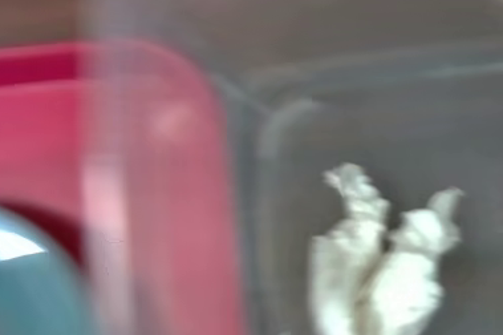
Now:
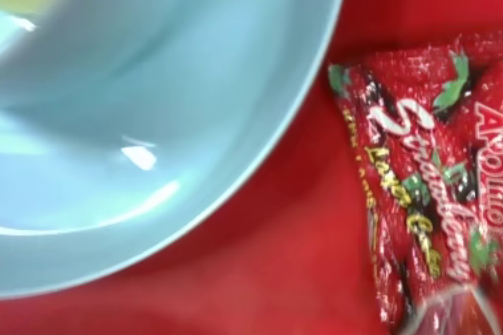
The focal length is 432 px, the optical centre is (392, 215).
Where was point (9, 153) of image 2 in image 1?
out of view
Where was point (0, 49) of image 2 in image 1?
out of view
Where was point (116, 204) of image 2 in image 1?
out of view
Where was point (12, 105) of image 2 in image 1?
out of view
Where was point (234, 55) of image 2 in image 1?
out of view
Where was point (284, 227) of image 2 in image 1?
out of view
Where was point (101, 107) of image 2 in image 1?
out of view
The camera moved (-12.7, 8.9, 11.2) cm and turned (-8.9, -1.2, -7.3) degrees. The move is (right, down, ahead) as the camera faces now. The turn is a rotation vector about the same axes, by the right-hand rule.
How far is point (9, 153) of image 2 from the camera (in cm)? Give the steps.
Same point in image 1: out of view, so can't triangulate
Estimated depth ≈ 11.8 cm
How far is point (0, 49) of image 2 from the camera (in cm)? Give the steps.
Same point in image 1: out of view, so can't triangulate
Estimated depth ≈ 11.7 cm
